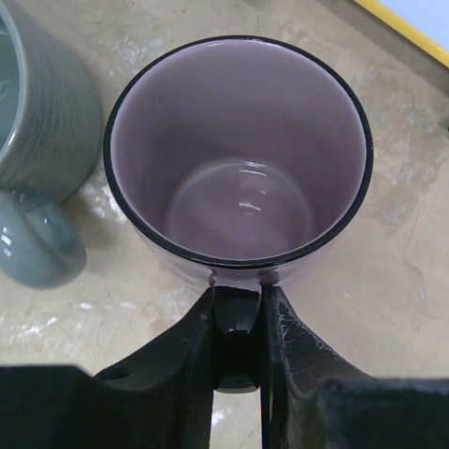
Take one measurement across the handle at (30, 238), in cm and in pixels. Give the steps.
Physical size ≈ 4.0 cm
Edge pixels: (8, 193), (55, 286)
Apparent size = √((55 − 8)² + (286 − 193)²) = 104 px
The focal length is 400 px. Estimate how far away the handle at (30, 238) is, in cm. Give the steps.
Depth = focal length × physical size ÷ apparent size = 400 × 4.0 ÷ 104 = 15.4 cm
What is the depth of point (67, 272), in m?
0.166
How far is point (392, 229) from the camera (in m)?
0.254
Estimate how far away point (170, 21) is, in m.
0.220
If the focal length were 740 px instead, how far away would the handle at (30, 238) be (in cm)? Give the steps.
Depth = focal length × physical size ÷ apparent size = 740 × 4.0 ÷ 104 = 28.5 cm
